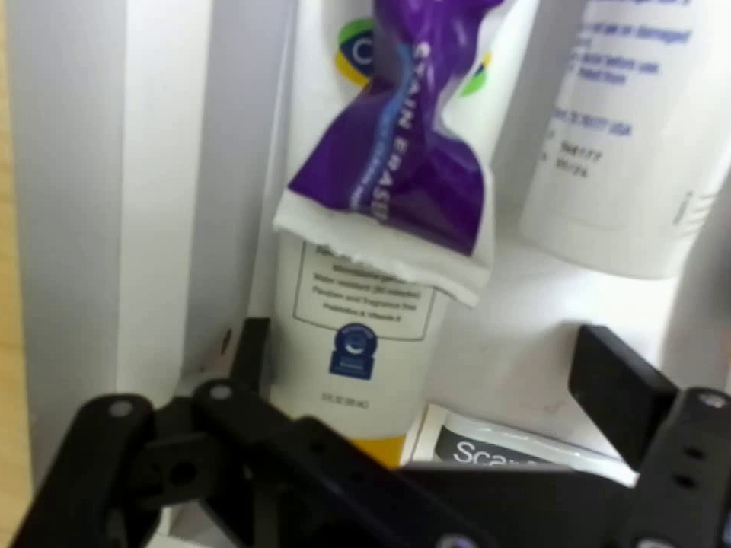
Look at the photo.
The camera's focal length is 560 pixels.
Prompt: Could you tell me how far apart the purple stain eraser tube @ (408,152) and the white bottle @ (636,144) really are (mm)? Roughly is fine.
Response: approximately 45 mm

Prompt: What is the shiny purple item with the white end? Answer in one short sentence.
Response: It is a small tube or packet of a stain-erasing product.

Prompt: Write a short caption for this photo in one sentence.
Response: A black gripper reaches into a white container holding several toiletry tubes and a bottle.

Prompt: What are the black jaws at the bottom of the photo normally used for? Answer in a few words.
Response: Gripping and picking up objects

